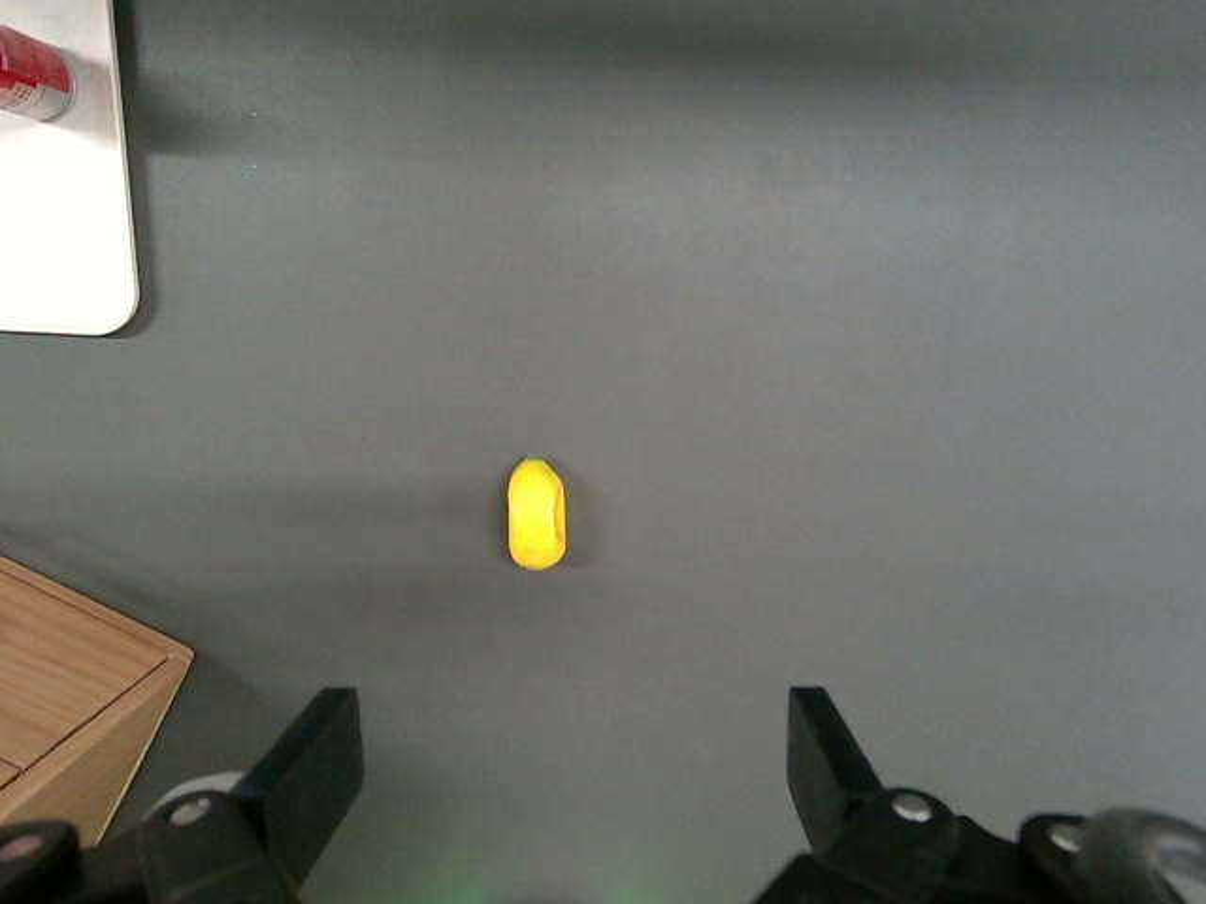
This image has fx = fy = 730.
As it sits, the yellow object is 5.3 cm tall.
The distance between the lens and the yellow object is 54.0 cm.
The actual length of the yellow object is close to 8.5 cm.
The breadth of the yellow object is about 4.2 cm.
